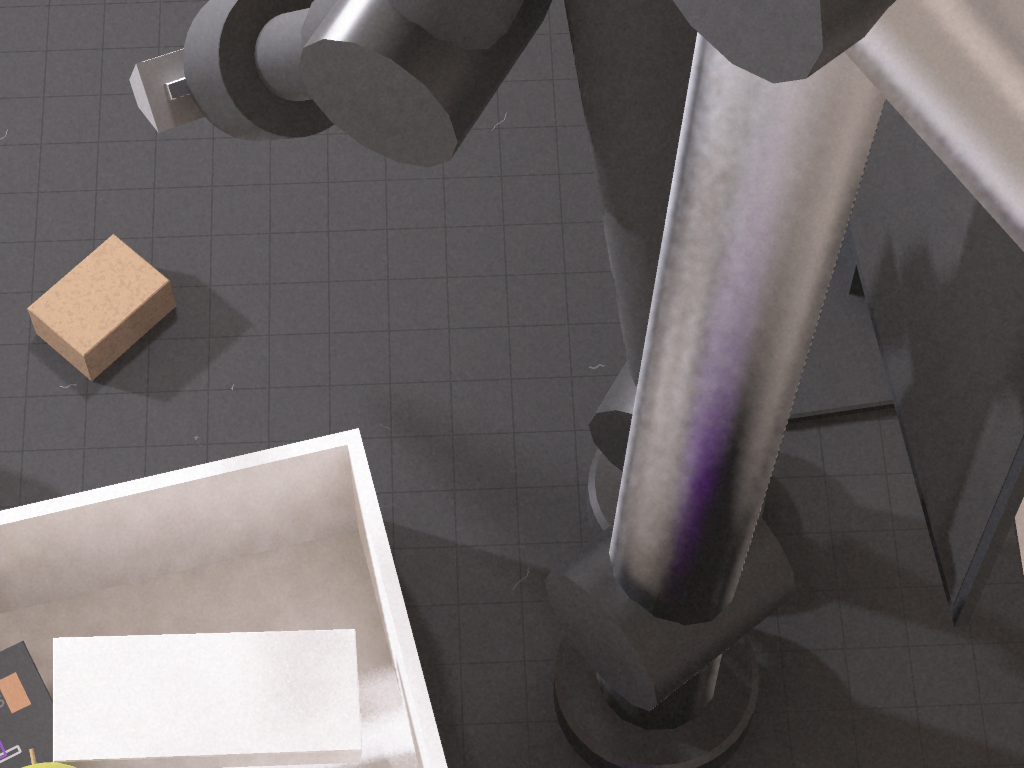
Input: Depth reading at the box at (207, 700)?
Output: ~4.5 feet
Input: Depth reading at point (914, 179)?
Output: ~4.4 feet
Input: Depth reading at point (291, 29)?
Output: ~3.9 feet
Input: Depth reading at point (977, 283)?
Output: ~4.1 feet
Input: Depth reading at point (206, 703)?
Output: ~4.5 feet
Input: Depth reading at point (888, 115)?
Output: ~4.5 feet
